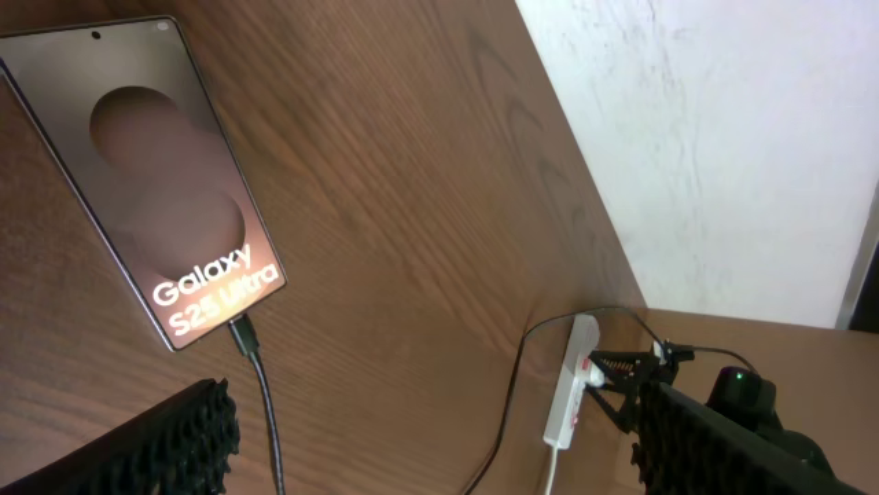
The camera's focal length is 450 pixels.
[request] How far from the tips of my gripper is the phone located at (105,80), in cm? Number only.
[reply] 22.4
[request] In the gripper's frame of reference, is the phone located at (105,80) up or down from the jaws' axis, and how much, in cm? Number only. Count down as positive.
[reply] -5.2
